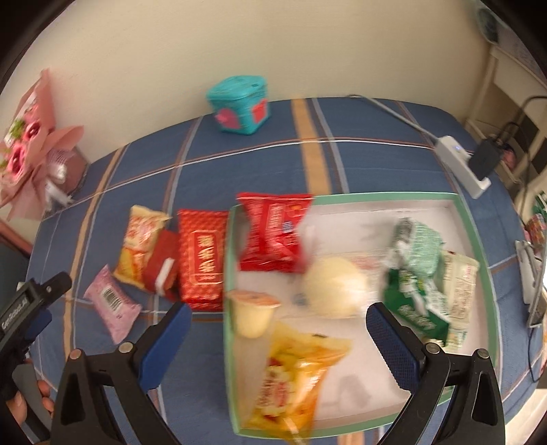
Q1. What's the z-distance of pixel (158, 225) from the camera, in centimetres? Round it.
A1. 23 cm.

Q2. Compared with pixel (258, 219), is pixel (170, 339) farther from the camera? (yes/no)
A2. No.

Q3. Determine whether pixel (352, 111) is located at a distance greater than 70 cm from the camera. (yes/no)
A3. No.

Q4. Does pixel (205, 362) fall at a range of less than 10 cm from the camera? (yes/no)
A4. No.

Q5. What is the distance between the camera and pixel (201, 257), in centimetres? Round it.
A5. 21 cm.

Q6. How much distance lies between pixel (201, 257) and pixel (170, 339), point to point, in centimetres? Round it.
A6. 14 cm.

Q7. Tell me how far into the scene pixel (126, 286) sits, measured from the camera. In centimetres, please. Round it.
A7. 23 cm.

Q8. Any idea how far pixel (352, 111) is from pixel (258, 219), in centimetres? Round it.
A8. 30 cm.

